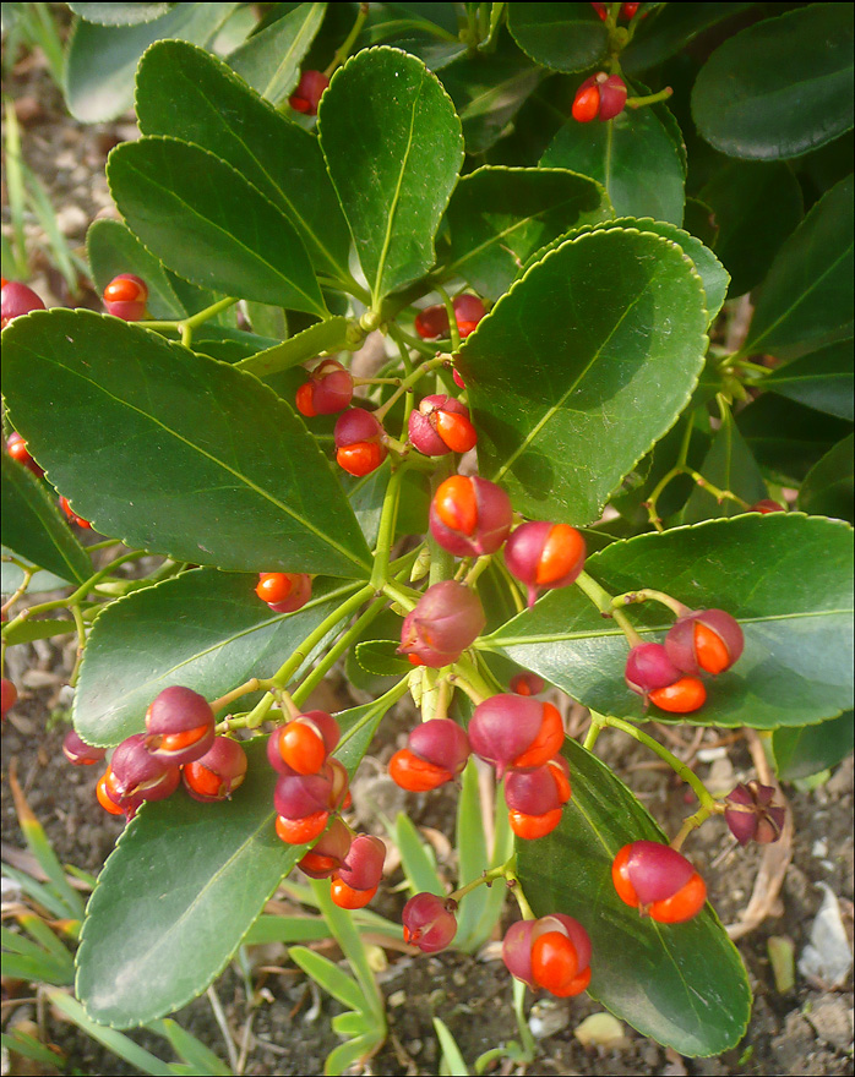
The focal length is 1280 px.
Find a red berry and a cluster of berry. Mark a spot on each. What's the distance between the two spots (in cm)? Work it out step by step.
Red berry: pixel (658, 881), depth ≈ 13.7 cm
Cluster of berry: pixel (165, 756), depth ≈ 13.0 cm
Gap in the image plane ≈ 5.3 cm
Depth gap = 13.7 - 13.0 = 0.7 cm
Total distance = sqrt(gap in the image plane^2 + depth gap^2) = sqrt(5.3^2 + 0.7^2) = 5.3 cm
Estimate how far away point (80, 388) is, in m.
0.134
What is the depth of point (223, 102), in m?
0.157
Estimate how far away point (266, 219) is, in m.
0.153
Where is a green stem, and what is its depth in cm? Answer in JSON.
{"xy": [306, 652], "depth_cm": 14.3}
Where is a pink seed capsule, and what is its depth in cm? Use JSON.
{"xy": [442, 624], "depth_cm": 12.5}
